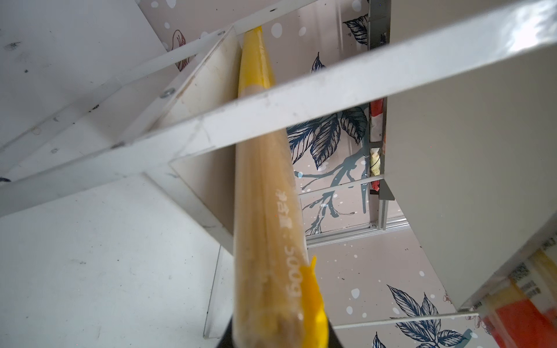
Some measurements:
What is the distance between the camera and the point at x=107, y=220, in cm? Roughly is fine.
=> 20 cm
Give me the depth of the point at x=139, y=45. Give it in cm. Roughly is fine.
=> 30 cm
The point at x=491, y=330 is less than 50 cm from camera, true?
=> Yes
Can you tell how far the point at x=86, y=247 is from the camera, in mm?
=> 175 mm
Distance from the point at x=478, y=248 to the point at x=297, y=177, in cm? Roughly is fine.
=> 54 cm
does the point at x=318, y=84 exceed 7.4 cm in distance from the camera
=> No
